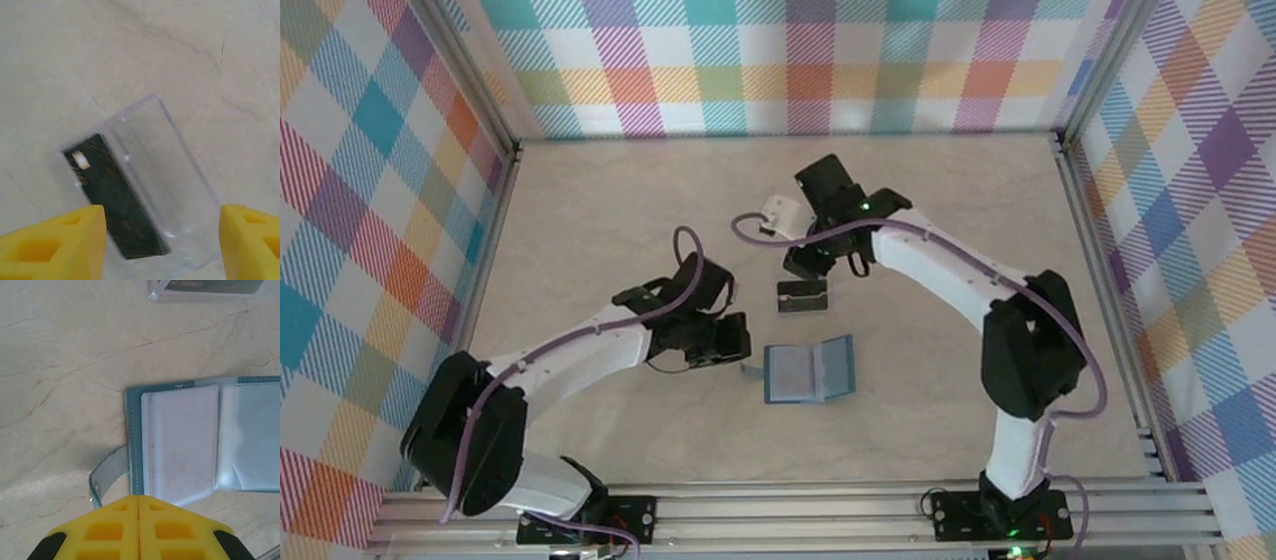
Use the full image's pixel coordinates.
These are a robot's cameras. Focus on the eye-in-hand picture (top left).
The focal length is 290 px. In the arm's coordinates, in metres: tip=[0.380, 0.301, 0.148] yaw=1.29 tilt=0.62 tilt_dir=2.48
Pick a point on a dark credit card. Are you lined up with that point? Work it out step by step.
Dark credit card: pixel (118, 207)
Going straight down, the gripper lands at: (125, 183)
Offset right in the picture ≈ -0.004 m
Offset up in the picture ≈ -0.015 m
Picture right, in the arm's axes = (cos(yaw), sin(yaw)) = (cos(1.29), sin(1.29)) = (0.277, 0.961)
Picture up, in the arm's axes = (-sin(yaw), cos(yaw)) = (-0.961, 0.277)
Move = offset right × picture right + offset up × picture up = -0.004 × (0.277, 0.961) + (-0.015) × (-0.961, 0.277) = (0.013, -0.008) m
New position = tip + move = (0.380, 0.301) + (0.013, -0.008) = (0.393, 0.293) m
Length of the move = √(0.013² + (-0.008)²) = 0.015 m
Lined up (within 0.02 m)? 0.015 < 0.02, so yes
